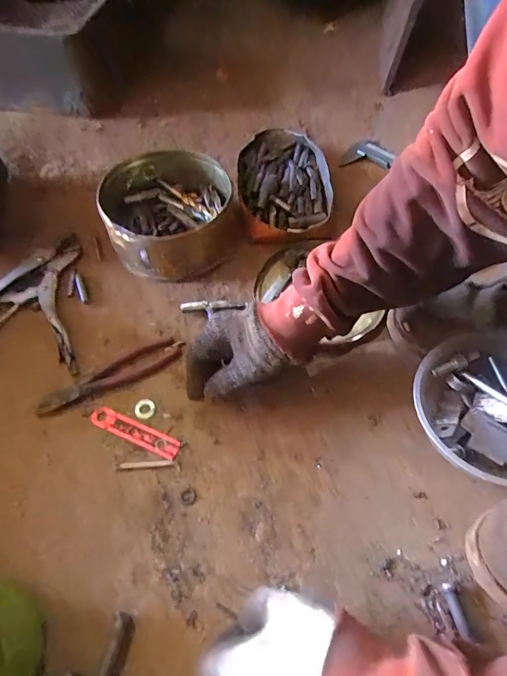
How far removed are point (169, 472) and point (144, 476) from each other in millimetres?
28

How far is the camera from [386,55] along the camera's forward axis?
32.77 inches

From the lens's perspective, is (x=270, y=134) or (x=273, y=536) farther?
(x=270, y=134)

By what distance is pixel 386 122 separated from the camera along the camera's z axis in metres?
0.811

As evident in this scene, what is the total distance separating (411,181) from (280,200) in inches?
13.92

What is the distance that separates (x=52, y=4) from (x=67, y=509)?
91.6 centimetres

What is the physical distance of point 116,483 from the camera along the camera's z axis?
0.445 metres

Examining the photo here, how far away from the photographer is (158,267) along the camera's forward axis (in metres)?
0.571

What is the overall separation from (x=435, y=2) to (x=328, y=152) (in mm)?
337

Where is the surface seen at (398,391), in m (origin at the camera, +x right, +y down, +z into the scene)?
(0.178, 0.066, 0.490)

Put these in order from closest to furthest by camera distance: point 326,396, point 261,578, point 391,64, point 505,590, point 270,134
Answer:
1. point 505,590
2. point 261,578
3. point 326,396
4. point 270,134
5. point 391,64

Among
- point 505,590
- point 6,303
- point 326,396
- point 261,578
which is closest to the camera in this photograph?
point 505,590

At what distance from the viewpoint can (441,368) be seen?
44.7cm

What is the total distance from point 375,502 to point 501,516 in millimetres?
118

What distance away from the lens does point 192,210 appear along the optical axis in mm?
631

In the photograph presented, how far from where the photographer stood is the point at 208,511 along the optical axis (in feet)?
1.395

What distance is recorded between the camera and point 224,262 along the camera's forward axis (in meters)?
0.607

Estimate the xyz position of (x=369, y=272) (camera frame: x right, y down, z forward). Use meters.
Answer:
(0.108, -0.060, 0.373)

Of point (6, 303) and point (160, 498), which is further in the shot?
point (6, 303)

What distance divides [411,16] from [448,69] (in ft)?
0.799

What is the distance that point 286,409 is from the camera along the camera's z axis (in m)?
0.482

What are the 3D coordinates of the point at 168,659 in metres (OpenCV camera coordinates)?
(-0.074, 0.283, 0.354)

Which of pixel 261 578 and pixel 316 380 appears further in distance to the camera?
pixel 316 380
